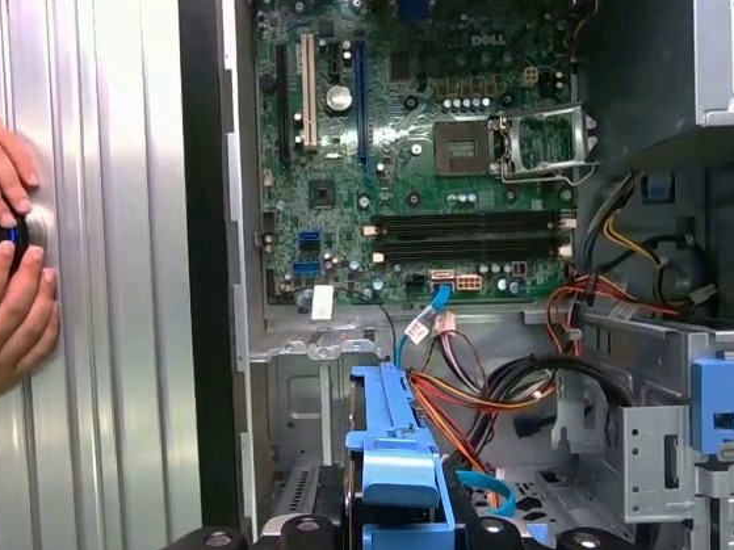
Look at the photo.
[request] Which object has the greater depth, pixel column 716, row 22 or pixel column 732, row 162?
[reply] Pixel column 732, row 162
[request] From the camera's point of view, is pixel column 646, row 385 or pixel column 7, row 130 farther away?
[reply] Pixel column 7, row 130
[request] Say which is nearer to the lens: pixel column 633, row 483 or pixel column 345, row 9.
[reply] Pixel column 633, row 483
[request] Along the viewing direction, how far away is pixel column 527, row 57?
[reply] 40.6 centimetres
